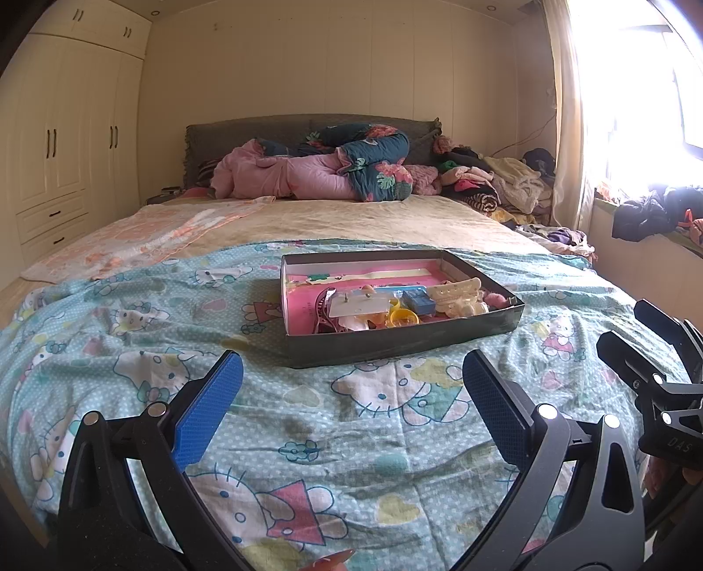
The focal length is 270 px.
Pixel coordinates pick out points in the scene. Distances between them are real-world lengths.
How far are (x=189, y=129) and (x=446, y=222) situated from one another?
2.23 metres

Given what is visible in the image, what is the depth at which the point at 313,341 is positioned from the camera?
0.785 feet

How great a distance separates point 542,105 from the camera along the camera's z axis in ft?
5.05

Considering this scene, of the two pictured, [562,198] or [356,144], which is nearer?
[356,144]

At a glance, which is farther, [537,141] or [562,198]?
[537,141]

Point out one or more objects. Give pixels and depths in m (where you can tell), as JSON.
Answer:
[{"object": "bed", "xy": [352, 215]}, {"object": "grey headboard", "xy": [246, 132], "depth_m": 1.839}, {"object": "small blue box", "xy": [420, 301], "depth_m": 0.329}, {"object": "turquoise cartoon-cat blanket", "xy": [132, 334], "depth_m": 0.256}]

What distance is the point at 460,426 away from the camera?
184mm

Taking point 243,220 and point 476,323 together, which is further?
point 243,220

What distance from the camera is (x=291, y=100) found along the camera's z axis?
1.92 metres

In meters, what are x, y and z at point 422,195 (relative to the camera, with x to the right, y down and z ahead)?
(0.456, -0.540, 1.640)

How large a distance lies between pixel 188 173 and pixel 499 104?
2976 millimetres

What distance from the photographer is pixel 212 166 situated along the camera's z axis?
1748 millimetres

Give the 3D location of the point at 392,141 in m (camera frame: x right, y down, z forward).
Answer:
(0.236, -0.783, 1.383)

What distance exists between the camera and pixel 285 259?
43.2 centimetres

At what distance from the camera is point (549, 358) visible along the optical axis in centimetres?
24.4

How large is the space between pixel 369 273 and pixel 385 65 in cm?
233.9

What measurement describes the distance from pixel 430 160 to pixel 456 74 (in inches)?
40.63

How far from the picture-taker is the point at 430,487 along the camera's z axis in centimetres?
14.0
